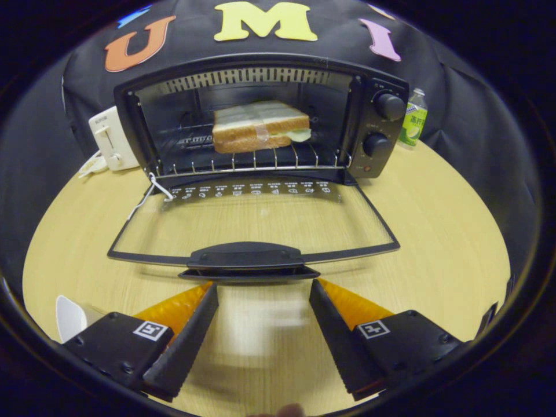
nearer of the spot at pixel <295, 208> and the spot at pixel <172, 326> = the spot at pixel <172, 326>
the spot at pixel <266, 254> or the spot at pixel <395, 123> farther away = the spot at pixel <395, 123>
the spot at pixel <186, 207> compared to the spot at pixel <388, 306>, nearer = the spot at pixel <388, 306>
